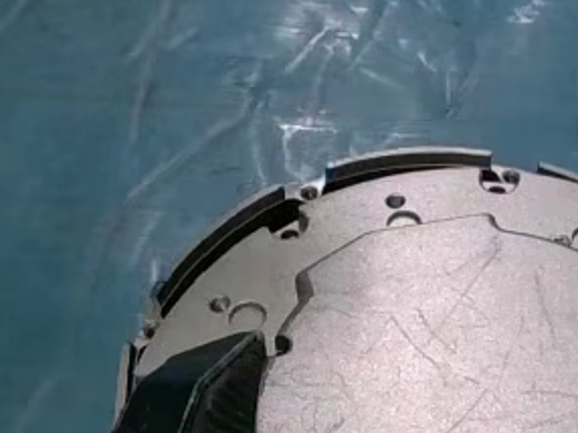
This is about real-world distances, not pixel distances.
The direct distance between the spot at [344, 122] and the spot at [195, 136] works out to 3.4 cm.
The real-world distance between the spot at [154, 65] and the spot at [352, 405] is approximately 13.0 cm.
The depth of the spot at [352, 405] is 8.8 cm.
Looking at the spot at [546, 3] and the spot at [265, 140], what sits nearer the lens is the spot at [265, 140].
